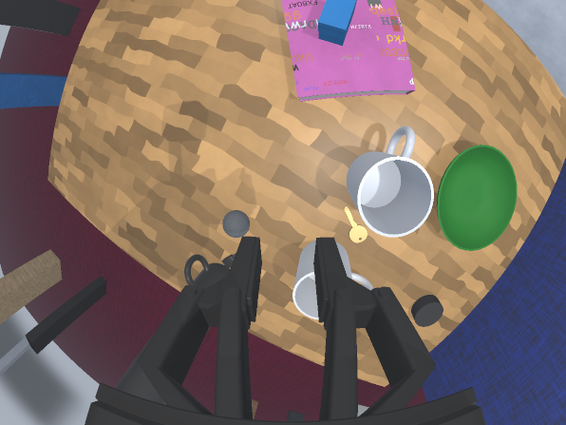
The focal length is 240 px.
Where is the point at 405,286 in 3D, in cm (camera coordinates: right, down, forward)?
(20.5, 12.2, 35.3)

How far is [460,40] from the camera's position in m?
0.227

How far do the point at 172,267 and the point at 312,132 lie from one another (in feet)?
1.119

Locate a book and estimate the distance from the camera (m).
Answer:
(361, 50), 0.240 m

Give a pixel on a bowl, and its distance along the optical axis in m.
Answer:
[477, 198], 0.289 m

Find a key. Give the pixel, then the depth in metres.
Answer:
(355, 228), 0.335 metres

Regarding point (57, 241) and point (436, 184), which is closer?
point (436, 184)

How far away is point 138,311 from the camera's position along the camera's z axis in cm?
149.6

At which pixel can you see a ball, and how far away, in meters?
(235, 223), 0.324 meters

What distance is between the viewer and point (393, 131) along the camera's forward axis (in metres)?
0.291

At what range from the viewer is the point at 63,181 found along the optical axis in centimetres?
41.1

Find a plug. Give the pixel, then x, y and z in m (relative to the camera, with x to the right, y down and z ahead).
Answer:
[228,260], at (-0.088, 0.078, 0.379)

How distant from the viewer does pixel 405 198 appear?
11.04 inches

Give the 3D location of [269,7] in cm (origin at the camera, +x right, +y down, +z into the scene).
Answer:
(-2.1, -29.8, 26.2)

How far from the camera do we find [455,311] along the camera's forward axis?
0.352m

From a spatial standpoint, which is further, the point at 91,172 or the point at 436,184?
the point at 91,172

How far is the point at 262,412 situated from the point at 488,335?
2108 millimetres

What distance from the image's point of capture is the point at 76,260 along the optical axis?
1500 mm

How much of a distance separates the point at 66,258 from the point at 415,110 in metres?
2.542

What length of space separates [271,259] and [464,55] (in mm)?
446

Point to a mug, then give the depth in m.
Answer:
(391, 188), 0.310 m

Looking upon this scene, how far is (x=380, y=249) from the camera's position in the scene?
0.342 metres

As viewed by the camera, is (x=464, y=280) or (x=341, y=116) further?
(x=464, y=280)
